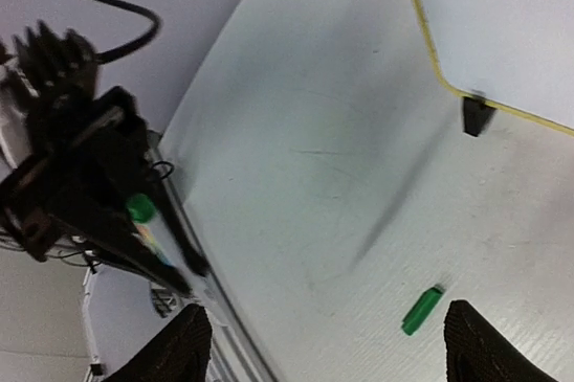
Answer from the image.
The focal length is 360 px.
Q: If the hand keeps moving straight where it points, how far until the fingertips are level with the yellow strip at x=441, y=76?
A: 195 mm along the approach axis.
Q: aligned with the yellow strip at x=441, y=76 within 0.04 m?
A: No
